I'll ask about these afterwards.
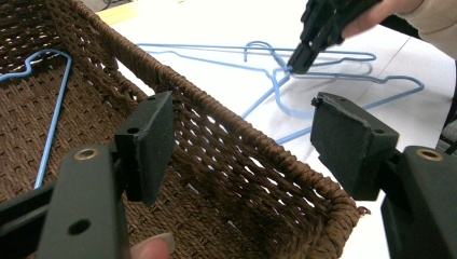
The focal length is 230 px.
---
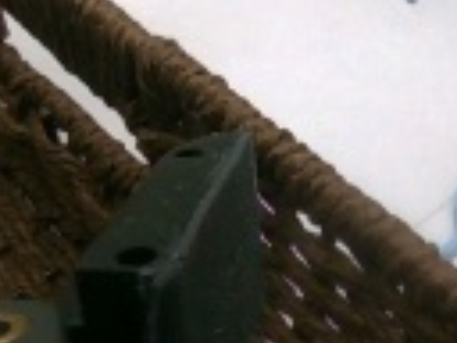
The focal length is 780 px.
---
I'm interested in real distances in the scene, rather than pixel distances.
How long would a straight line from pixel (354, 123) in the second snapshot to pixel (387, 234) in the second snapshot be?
approximately 18.9 centimetres
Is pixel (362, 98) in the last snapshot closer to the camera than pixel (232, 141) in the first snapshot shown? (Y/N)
N
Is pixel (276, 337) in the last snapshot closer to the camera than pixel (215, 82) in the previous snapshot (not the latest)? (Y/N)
Y
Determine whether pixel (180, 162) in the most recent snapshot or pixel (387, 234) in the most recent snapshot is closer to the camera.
pixel (180, 162) in the most recent snapshot
